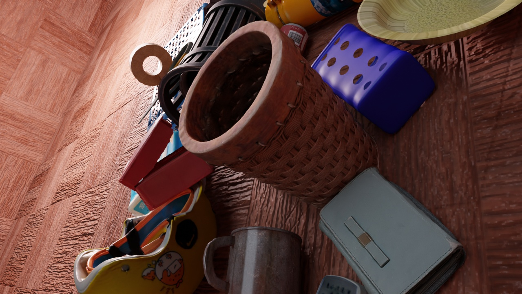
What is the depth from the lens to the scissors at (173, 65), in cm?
82.6
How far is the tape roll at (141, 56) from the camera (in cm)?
85.0
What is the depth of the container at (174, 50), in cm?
90.8
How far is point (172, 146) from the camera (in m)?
0.771
